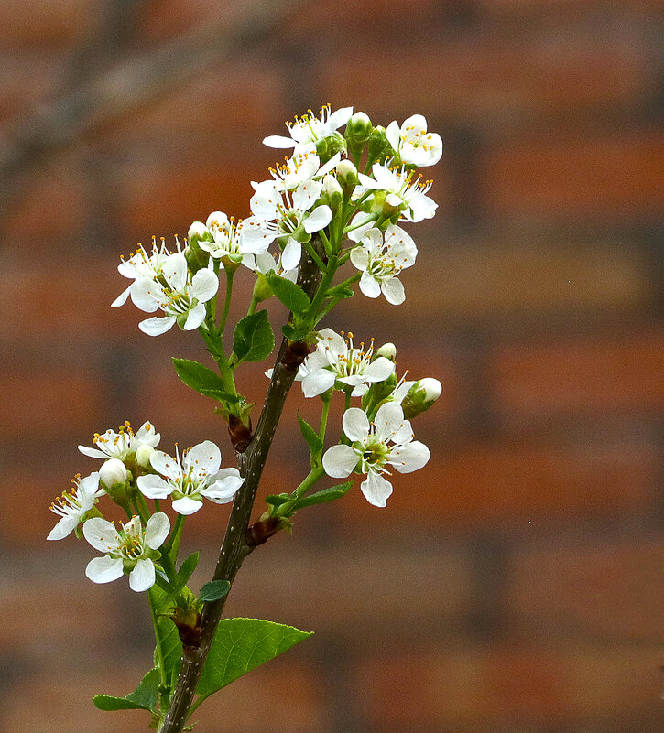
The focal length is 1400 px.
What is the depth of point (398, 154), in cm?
26.7
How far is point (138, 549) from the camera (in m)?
0.247
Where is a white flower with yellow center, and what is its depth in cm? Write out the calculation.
Location: (375, 450)
Opposite edges: (332, 477), (411, 428)
Size in pixels = √((411 - 332)² + (477 - 428)²) = 93 px
True size ≈ 1.7 cm
Depth = focal length × true size / size in pixels = 1400 × 1.7 / 93 = 25.6 cm
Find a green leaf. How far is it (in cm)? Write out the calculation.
Location: (244, 650)
Opposite edges: (196, 689), (291, 626)
Size in pixels = √((291 - 196)² + (689 - 626)²) = 114 px
True size ≈ 2.2 cm
Depth = focal length × true size / size in pixels = 1400 × 2.2 / 114 = 27.0 cm
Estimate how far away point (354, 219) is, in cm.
25.8
